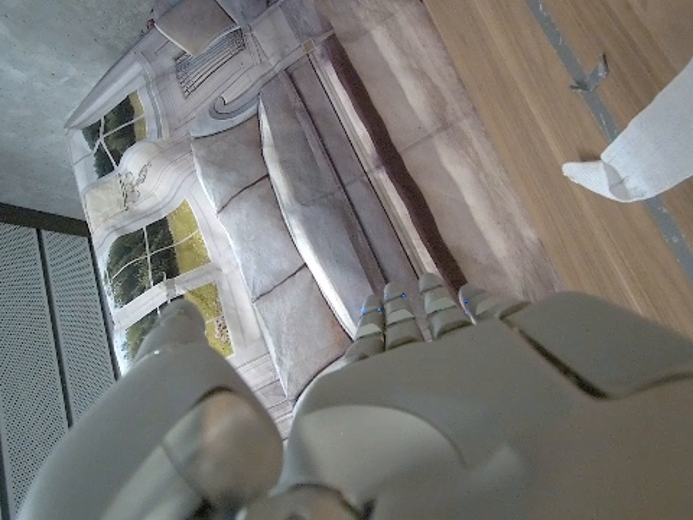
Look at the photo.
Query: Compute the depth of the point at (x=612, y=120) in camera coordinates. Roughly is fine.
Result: 26 centimeters
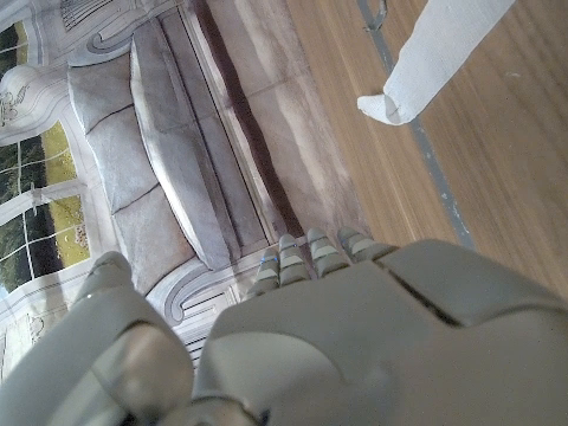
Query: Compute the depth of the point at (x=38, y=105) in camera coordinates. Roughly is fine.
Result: 60 centimeters
